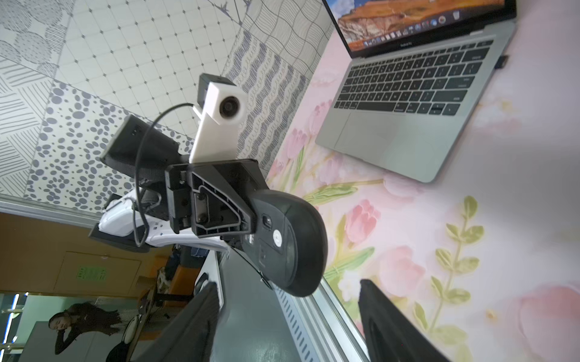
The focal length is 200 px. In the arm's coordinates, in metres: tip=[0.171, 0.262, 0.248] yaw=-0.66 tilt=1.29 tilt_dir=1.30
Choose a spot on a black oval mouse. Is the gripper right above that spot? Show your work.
Black oval mouse: at (292, 244)
Where the gripper would land: (469, 318)
Error right in the image ≈ -0.008 m
Error up in the image ≈ 0.025 m
Image right, in the arm's axes = (cos(yaw), sin(yaw)) = (cos(-0.66), sin(-0.66)) = (0.790, -0.613)
Image up, in the arm's axes = (-sin(yaw), cos(yaw)) = (0.613, 0.790)
Move = error right × image right + error up × image up = -0.008 × (0.790, -0.613) + 0.025 × (0.613, 0.790) = (0.009, 0.025) m
Target = tip + move = (0.171, 0.262) + (0.009, 0.025) = (0.180, 0.287) m
Length of the move = √(0.009² + 0.025²) = 0.027 m
Lined up (within 0.02 m)? 0.027 ≥ 0.02, so no
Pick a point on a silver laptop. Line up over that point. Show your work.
Silver laptop: at (392, 138)
Where the gripper would land: (469, 318)
Error right in the image ≈ 0.000 m
Error up in the image ≈ 0.241 m
Image right, in the arm's axes = (cos(yaw), sin(yaw)) = (cos(-0.66), sin(-0.66)) = (0.790, -0.613)
Image up, in the arm's axes = (-sin(yaw), cos(yaw)) = (0.613, 0.790)
Move = error right × image right + error up × image up = 0.000 × (0.790, -0.613) + 0.241 × (0.613, 0.790) = (0.148, 0.190) m
Target = tip + move = (0.171, 0.262) + (0.148, 0.190) = (0.319, 0.452) m
Length of the move = √(0.148² + 0.190²) = 0.241 m
Lined up to begin with (within 0.02 m)? 0.241 ≥ 0.02, so no
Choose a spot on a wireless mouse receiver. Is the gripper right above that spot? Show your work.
Wireless mouse receiver: at (502, 61)
Where the gripper would land: (469, 318)
Error right in the image ≈ 0.149 m
Error up in the image ≈ 0.245 m
Image right, in the arm's axes = (cos(yaw), sin(yaw)) = (cos(-0.66), sin(-0.66)) = (0.790, -0.613)
Image up, in the arm's axes = (-sin(yaw), cos(yaw)) = (0.613, 0.790)
Move = error right × image right + error up × image up = 0.149 × (0.790, -0.613) + 0.245 × (0.613, 0.790) = (0.268, 0.102) m
Target = tip + move = (0.171, 0.262) + (0.268, 0.102) = (0.439, 0.364) m
Length of the move = √(0.268² + 0.102²) = 0.287 m
Lined up (within 0.02 m)? 0.287 ≥ 0.02, so no
